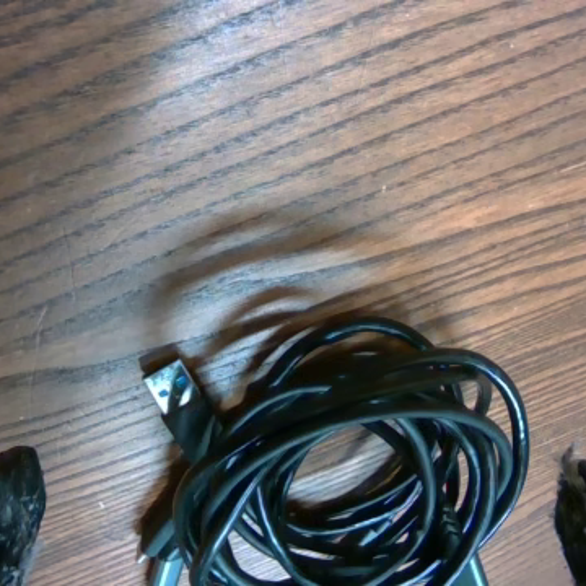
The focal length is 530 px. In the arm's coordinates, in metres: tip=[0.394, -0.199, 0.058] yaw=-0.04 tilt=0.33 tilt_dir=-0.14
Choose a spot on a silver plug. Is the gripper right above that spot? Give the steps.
Silver plug: at (168, 386)
Going straight down, the gripper lands at: (229, 307)
Error right in the picture: about -0.020 m
Error up in the picture: about -0.019 m
Picture right, in the arm's axes = (cos(yaw), sin(yaw)) = (cos(-0.04), sin(-0.04)) = (0.999, -0.040)
Picture up, in the arm's axes = (-sin(yaw), cos(yaw)) = (0.040, 0.999)
Move = error right * picture right + error up * picture up = -0.020 * (0.999, -0.040) + (-0.019) * (0.040, 0.999) = (-0.021, -0.018) m
New position = tip + move = (0.394, -0.199) + (-0.021, -0.018) = (0.373, -0.217) m
Distance to move = sqrt((-0.021)^2 + (-0.018)^2) = 0.028 m
Lined up (within 0.02 m)? 0.028 >= 0.02, so no
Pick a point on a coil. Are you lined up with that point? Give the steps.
Coil: at (354, 464)
Going straight down, the gripper lands at: (229, 307)
Error right in the picture: about 0.043 m
Error up in the picture: about -0.078 m
Picture right, in the arm's axes = (cos(yaw), sin(yaw)) = (cos(-0.04), sin(-0.04)) = (0.999, -0.040)
Picture up, in the arm's axes = (-sin(yaw), cos(yaw)) = (0.040, 0.999)
Move = error right * picture right + error up * picture up = 0.043 * (0.999, -0.040) + (-0.078) * (0.040, 0.999) = (0.040, -0.080) m
New position = tip + move = (0.394, -0.199) + (0.040, -0.080) = (0.434, -0.279) m
Distance to move = sqrt(0.040^2 + (-0.080)^2) = 0.089 m
Lined up (within 0.02 m)? 0.089 >= 0.02, so no
